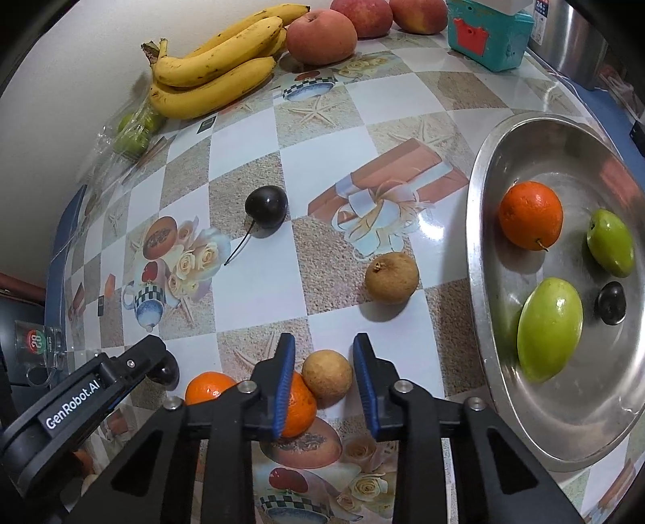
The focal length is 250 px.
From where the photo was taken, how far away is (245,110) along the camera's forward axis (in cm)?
19.3

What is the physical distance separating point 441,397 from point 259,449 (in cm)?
11.7

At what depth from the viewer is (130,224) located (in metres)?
0.21

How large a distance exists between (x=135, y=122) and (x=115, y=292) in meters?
0.21

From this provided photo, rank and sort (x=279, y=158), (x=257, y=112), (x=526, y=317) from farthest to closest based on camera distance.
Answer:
(x=257, y=112) → (x=279, y=158) → (x=526, y=317)

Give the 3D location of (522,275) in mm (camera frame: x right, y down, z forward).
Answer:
(118, -1, 110)

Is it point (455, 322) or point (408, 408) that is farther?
point (455, 322)

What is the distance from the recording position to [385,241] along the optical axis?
0.14 m

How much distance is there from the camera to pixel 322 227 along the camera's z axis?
14.8cm

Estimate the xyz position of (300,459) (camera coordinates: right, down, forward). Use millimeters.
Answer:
(-12, 112, 121)

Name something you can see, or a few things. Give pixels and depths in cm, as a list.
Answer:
- round tan longan (326, 375): 10.9 cm

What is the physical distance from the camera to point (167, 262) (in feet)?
0.59

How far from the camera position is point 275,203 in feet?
0.47

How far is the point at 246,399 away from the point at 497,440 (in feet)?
0.27

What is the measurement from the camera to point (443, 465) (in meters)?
0.04

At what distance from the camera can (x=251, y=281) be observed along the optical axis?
0.507 ft

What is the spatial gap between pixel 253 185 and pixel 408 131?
12.0cm

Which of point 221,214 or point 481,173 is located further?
point 221,214
